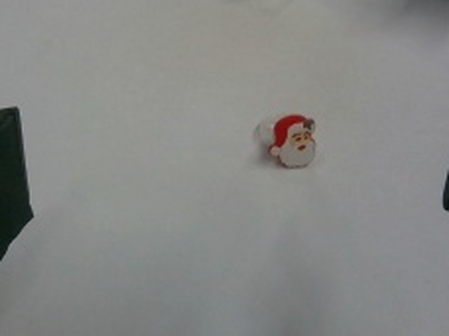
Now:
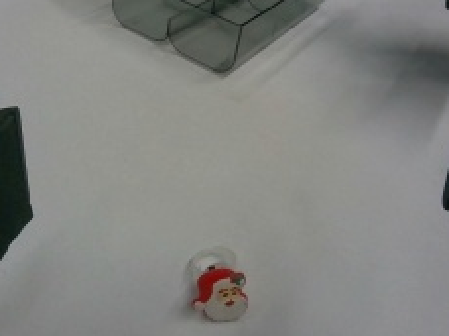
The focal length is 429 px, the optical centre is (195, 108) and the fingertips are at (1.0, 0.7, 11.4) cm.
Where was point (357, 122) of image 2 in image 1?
[379, 30]
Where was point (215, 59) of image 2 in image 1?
out of view
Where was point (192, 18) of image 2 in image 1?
out of view
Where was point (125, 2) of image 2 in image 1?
out of view
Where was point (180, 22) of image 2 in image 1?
out of view
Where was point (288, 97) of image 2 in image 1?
[315, 12]
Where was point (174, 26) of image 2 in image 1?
out of view
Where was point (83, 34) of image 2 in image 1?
out of view
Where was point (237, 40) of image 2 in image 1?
out of view
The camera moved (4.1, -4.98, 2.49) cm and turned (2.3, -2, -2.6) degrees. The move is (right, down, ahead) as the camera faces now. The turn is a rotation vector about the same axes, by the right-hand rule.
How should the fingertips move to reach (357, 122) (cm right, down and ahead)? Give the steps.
Match in image 1: (379, 30)
Lens distortion: small
With the camera's turn undone = (379, 30) rotated by (-2.3, 2, 2.6) degrees = (399, 55)
Shift in y = 55 - 122 = -67 px
Pixels from centre = 55 - 108 = -53 px
Depth = (focal length * move down - pixels from centre * move ahead) / shift = (429 * (-4.98) - (-53) * 2.49) / (-67) = (-2136.42 - (-131.97)) / (-67) = -2004.45 / (-67) = 29.9 cm
Right of the camera = (x - centre x) * depth / focal length = (357 - 195) * 29.9 / 429 = 11.3 cm
Down from the camera = (y - centre y) * depth / focal length = (122 - 108) * 29.9 / 429 = 1.0 cm
From the fingertips = (right, down, depth) - fingertips = (11.3, 1.0, 29.9) - (1.0, 0.7, 11.4) = (10.3, 0.3, 18.5) cm
If I closed now, would that point be between the fingertips? no
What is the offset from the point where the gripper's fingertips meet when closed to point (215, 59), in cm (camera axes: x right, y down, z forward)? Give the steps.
Match in image 1: out of view, so can't triangulate
Estimated depth ~ 31.9 cm
Right of the camera = (x - centre x) * depth / focal length = (215 - 195) * 31.9 / 429 = 1.5 cm
Down from the camera = (y - centre y) * depth / focal length = (59 - 108) * 31.9 / 429 = -3.6 cm
From the fingertips = (right, down, depth) - fingertips = (1.5, -3.6, 31.9) - (1.0, 0.7, 11.4) = (0.5, -4.3, 20.5) cm
If I closed now, would that point be between the fingertips? no
